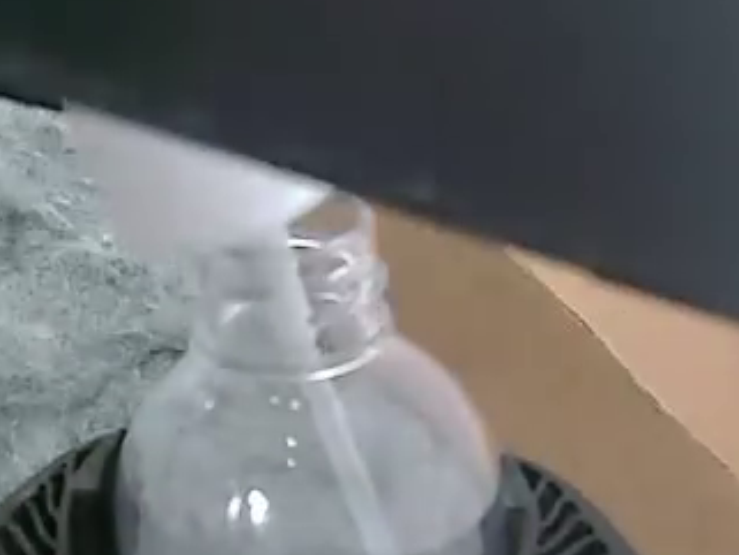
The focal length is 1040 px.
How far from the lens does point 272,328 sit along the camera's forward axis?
10.7cm

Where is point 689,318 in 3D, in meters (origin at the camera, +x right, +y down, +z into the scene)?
(0.096, 0.012, 0.320)

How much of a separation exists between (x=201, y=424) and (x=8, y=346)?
0.411 ft

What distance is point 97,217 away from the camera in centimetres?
25.3

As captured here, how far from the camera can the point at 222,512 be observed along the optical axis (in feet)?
0.359

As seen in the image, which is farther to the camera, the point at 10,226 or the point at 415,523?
the point at 10,226

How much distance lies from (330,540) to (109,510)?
0.027 m

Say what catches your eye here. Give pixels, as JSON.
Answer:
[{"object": "clear bottle", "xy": [293, 399]}]

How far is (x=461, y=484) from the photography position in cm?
11.2

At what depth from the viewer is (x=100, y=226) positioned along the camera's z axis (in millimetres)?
251

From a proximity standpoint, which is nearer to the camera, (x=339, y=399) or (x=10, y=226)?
(x=339, y=399)

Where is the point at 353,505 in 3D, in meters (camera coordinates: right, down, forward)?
(-0.002, 0.024, 0.108)

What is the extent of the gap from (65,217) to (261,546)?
159 millimetres

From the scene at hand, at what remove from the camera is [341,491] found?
0.108 m

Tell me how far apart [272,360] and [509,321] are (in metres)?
0.129

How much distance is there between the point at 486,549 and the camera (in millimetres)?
113

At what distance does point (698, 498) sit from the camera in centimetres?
21.6
